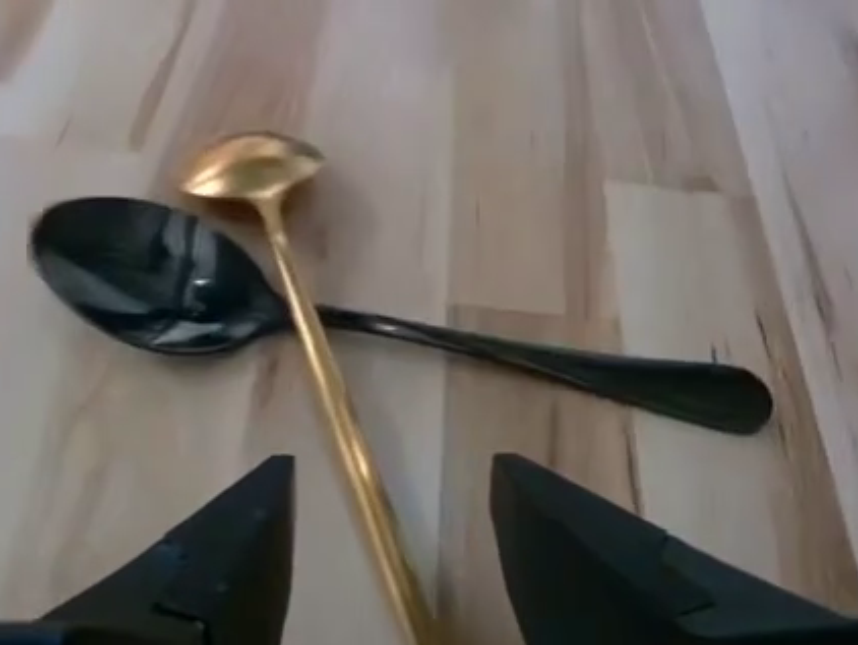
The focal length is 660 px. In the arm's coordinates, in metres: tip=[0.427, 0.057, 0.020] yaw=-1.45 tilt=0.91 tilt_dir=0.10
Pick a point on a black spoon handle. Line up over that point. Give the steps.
Black spoon handle: pixel (712, 395)
Where the gripper would land: (385, 542)
Error right in the image ≈ 0.078 m
Error up in the image ≈ 0.035 m
Image right, in the arm's axes = (cos(yaw), sin(yaw)) = (cos(-1.45), sin(-1.45)) = (0.121, -0.993)
Image up, in the arm's axes = (-sin(yaw), cos(yaw)) = (0.993, 0.121)
Move = error right · image right + error up · image up = 0.078 · (0.121, -0.993) + 0.035 · (0.993, 0.121) = (0.044, -0.073) m
Goal = tip + move = (0.427, 0.057) + (0.044, -0.073) = (0.471, -0.016) m
Length of the move = √(0.044² + (-0.073)²) = 0.085 m
Lined up before the move (within 0.02 m)? 0.085 ≥ 0.02, so no
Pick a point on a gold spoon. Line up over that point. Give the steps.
Gold spoon: pixel (257, 163)
Where the gripper would land: (385, 542)
Error right in the image ≈ -0.031 m
Error up in the image ≈ 0.094 m
Image right, in the arm's axes = (cos(yaw), sin(yaw)) = (cos(-1.45), sin(-1.45)) = (0.121, -0.993)
Image up, in the arm's axes = (-sin(yaw), cos(yaw)) = (0.993, 0.121)
Move = error right · image right + error up · image up = -0.031 · (0.121, -0.993) + 0.094 · (0.993, 0.121) = (0.090, 0.042) m
Goal = tip + move = (0.427, 0.057) + (0.090, 0.042) = (0.517, 0.099) m
Length of the move = √(0.090² + 0.042²) = 0.099 m
Lined up before the move (within 0.02 m)? 0.099 ≥ 0.02, so no
